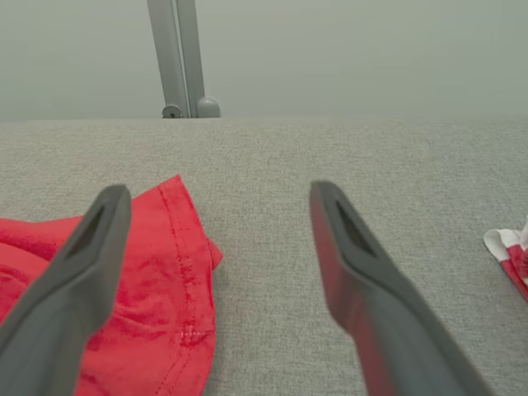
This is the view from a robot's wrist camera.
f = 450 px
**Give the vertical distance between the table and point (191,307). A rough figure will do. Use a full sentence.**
Measured up from the table, point (191,307) is at 1 inch.

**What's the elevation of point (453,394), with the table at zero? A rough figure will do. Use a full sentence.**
Point (453,394) is 6 inches above the table.

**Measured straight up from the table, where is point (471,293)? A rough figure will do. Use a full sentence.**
Point (471,293) is 0 inches above the table.

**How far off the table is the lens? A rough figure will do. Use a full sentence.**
The camera is 8 inches above the table.

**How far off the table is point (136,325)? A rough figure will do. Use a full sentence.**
Point (136,325) is 1 inch above the table.

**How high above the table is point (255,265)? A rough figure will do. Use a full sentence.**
Point (255,265) is 0 inches above the table.

